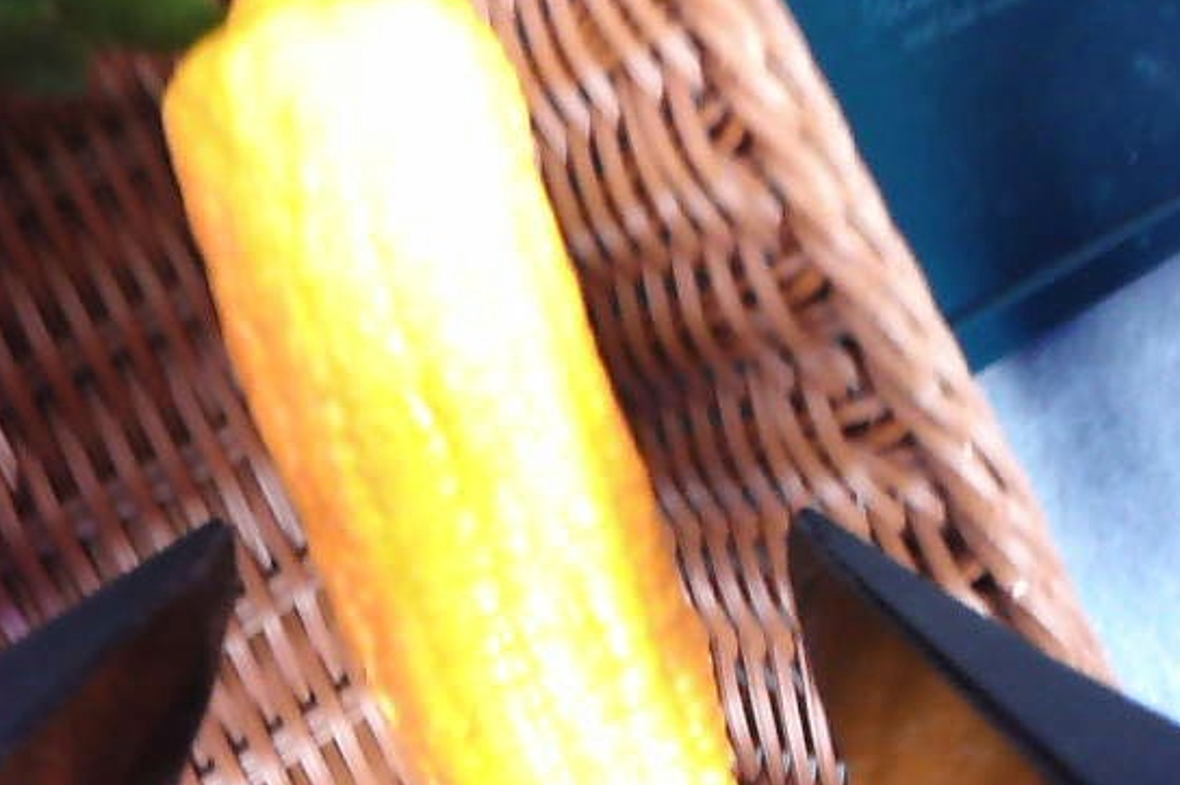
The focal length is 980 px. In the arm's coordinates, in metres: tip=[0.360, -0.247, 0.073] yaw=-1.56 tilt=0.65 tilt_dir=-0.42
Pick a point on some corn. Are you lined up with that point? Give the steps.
Corn: pixel (445, 432)
Spot straight below the gripper: (523, 541)
Gap right in the image ≈ -0.012 m
Gap up in the image ≈ 0.013 m
Image right, in the arm's axes = (cos(yaw), sin(yaw)) = (cos(-1.56), sin(-1.56)) = (0.011, -1.000)
Image up, in the arm's axes = (-sin(yaw), cos(yaw)) = (1.000, 0.011)
Move = gap right * image right + gap up * image up = -0.012 * (0.011, -1.000) + 0.013 * (1.000, 0.011) = (0.013, 0.012) m
Target = tip + move = (0.360, -0.247) + (0.013, 0.012) = (0.373, -0.235) m
Length of the move = sqrt(0.013^2 + 0.012^2) = 0.018 m
Lined up (within 0.02 m)? 0.018 < 0.02, so yes
